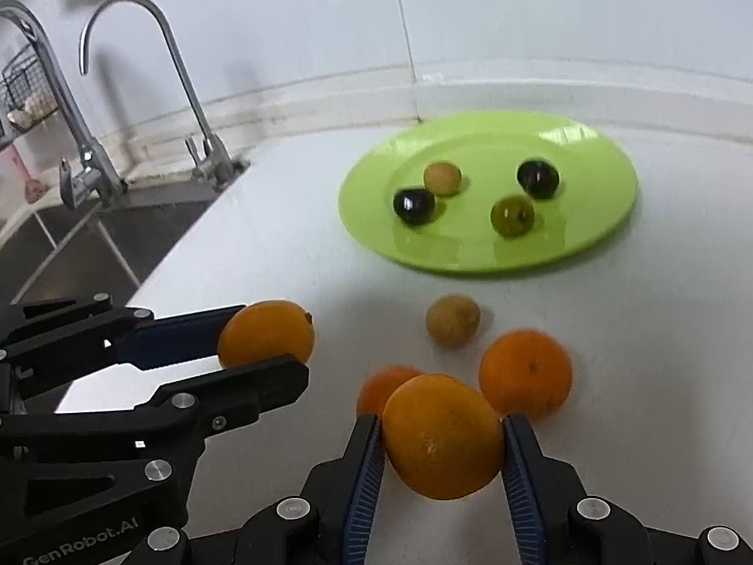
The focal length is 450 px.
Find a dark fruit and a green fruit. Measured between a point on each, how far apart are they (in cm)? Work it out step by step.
Dark fruit: pixel (537, 175), depth: about 28.9 cm
Green fruit: pixel (513, 214), depth: about 26.2 cm
Gap across the image: about 4.0 cm
Depth gap = 28.9 - 26.2 = 2.7 cm
Total distance = sqrt(gap across the image^2 + depth gap^2) = sqrt(4.0^2 + 2.7^2) = 4.8 cm
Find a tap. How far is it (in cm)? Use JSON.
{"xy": [217, 166], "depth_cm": 43.8}
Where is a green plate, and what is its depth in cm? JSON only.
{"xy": [593, 198], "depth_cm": 28.6}
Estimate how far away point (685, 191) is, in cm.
30.1
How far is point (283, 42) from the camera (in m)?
0.41
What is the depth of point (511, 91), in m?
0.39
